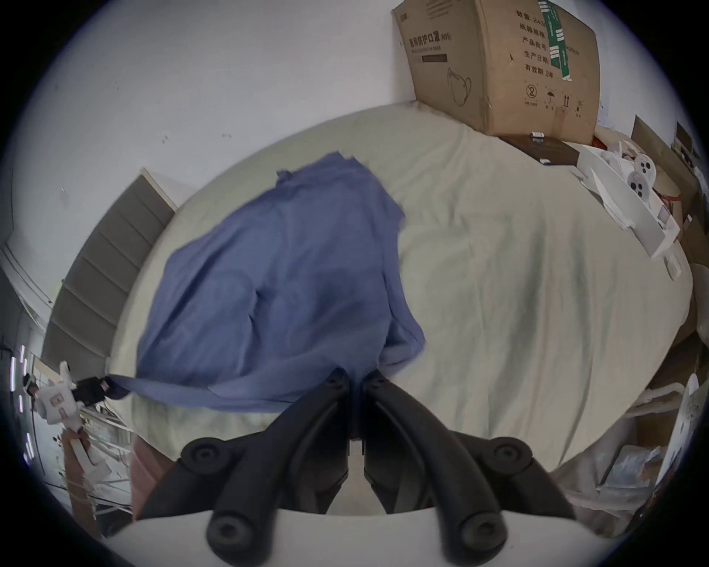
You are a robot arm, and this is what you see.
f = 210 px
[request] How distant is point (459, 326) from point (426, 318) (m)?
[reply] 0.034 m
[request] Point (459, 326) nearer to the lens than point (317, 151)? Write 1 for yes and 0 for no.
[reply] 1
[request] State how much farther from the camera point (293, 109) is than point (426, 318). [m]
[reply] 0.528 m
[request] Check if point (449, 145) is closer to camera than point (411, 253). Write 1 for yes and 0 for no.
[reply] 0
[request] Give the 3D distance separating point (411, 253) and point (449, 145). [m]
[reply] 0.326 m
